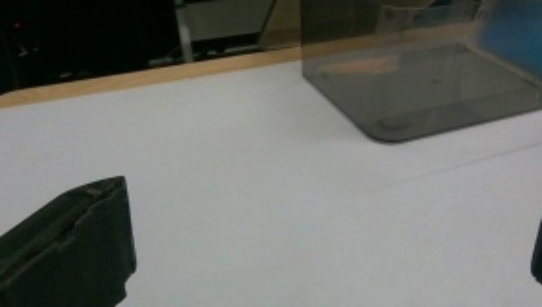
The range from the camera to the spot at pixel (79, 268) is three inches.
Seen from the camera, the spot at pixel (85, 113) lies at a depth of fifteen inches.
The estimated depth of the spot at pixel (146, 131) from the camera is thirteen inches.
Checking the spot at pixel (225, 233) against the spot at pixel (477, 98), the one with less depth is the spot at pixel (225, 233).
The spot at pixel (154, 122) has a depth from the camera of fourteen inches.
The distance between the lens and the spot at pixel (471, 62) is eleven inches.
